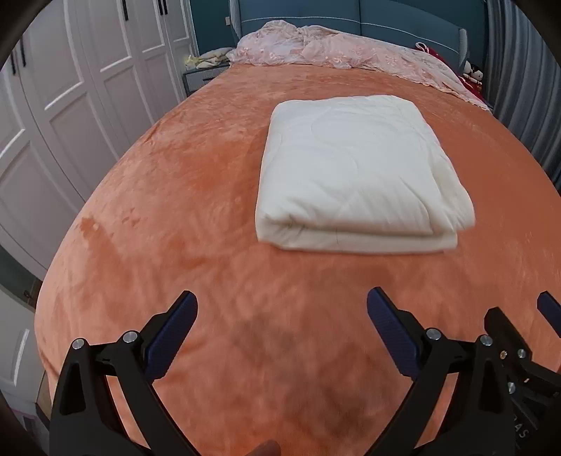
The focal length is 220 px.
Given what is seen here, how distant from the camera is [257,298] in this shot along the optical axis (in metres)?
0.217

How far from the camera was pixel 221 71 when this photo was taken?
1.296 meters

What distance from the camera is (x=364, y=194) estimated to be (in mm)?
181

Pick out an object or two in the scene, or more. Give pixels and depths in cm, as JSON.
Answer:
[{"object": "cream quilted comforter", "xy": [353, 169], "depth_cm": 18.8}, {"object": "nightstand", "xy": [203, 78], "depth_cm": 134.6}, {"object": "orange bed cover", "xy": [175, 216], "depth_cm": 29.2}]

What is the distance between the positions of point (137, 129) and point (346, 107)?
4.427ft

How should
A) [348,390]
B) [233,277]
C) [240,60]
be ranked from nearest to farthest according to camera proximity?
[348,390], [233,277], [240,60]

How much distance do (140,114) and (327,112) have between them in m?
1.366

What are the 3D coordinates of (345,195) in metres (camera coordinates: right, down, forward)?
(0.058, -0.028, 0.185)

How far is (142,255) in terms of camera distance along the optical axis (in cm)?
25.1

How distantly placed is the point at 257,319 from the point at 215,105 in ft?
2.055

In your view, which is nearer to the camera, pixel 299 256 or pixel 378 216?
pixel 378 216

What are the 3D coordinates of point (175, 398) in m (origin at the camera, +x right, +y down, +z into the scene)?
(-0.104, 0.170, 0.143)

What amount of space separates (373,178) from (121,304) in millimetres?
319

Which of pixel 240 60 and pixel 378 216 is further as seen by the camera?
pixel 240 60

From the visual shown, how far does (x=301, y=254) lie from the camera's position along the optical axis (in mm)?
248

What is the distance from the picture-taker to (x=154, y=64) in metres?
0.981

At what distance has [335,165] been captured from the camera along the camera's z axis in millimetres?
195

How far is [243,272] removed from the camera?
0.237 meters
